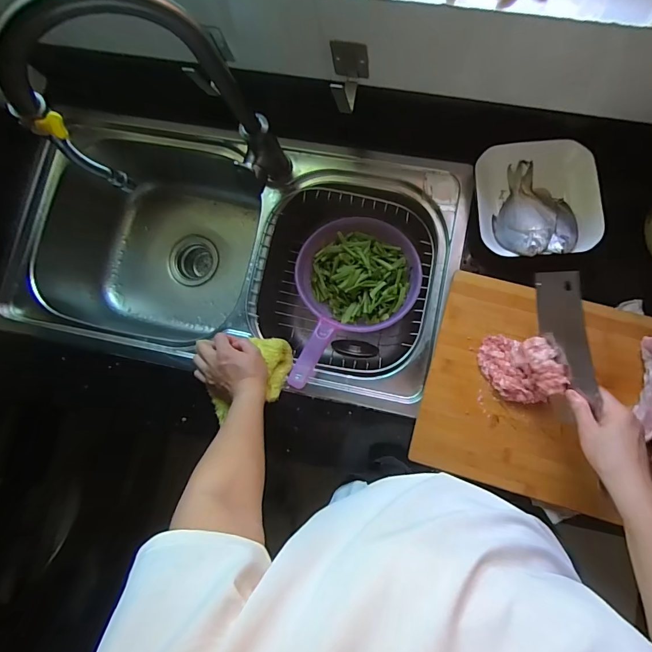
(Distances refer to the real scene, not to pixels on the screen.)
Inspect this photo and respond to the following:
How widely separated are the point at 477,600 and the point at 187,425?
1126 millimetres

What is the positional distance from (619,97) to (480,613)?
0.703 m

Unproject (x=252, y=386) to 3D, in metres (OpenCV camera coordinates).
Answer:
(-0.103, 0.084, 0.568)

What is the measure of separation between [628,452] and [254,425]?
43.1 cm

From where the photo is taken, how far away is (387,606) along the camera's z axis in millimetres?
248

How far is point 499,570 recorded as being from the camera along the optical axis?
11.55 inches

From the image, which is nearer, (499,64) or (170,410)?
(499,64)

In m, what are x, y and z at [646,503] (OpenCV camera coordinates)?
(0.322, 0.177, 0.376)

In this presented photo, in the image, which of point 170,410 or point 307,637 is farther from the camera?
point 170,410

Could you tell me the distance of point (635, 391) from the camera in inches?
20.33

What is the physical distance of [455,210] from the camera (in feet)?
1.994

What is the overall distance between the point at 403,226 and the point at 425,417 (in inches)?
12.96

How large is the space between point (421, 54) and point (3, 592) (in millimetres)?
1291

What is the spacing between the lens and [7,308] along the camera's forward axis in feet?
2.498

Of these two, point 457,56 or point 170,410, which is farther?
point 170,410

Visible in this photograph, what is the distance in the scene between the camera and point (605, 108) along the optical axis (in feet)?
1.841

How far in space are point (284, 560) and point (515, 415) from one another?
382mm

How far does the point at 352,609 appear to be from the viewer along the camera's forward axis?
0.248 meters

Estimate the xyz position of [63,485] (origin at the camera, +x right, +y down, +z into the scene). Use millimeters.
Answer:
(-550, 333, 889)

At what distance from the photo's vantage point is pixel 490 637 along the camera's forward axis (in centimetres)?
23.9

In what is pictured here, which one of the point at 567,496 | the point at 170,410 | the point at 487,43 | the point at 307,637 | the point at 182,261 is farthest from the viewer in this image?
the point at 170,410

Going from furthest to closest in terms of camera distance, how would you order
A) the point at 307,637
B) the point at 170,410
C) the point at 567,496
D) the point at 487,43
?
the point at 170,410, the point at 487,43, the point at 567,496, the point at 307,637

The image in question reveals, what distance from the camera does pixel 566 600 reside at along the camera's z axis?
0.275 meters
